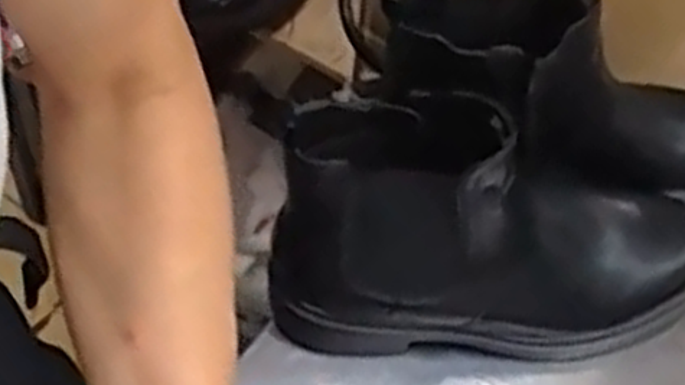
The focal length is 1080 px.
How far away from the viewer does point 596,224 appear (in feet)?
2.016

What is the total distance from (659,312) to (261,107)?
26.6 cm

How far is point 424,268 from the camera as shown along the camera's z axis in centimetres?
55.1

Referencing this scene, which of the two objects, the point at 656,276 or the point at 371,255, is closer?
the point at 371,255

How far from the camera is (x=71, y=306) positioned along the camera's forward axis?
434mm

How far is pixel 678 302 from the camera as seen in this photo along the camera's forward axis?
63.8 cm

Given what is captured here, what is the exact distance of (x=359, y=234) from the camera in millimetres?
547

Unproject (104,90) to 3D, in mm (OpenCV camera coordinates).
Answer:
(-90, -39, 406)

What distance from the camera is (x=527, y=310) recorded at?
1.964 ft

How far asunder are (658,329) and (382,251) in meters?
0.198

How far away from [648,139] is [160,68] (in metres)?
0.340

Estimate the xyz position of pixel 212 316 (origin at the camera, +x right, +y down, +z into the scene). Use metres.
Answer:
(-0.051, 0.049, 0.430)

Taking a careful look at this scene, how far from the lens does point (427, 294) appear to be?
563mm

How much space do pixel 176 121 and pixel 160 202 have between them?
0.104 ft

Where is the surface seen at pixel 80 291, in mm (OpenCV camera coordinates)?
(-104, 39, 432)

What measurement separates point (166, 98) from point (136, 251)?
60 millimetres

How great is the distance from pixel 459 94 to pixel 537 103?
0.070 metres

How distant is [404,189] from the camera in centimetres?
52.1

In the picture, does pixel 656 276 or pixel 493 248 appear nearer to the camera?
pixel 493 248

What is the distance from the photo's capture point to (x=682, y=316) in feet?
2.116
